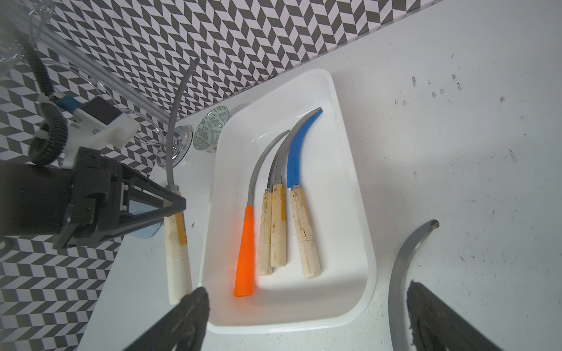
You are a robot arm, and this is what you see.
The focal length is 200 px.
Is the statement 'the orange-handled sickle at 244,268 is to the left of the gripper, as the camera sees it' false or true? true
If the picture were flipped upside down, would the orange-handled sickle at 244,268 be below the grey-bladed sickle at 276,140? no
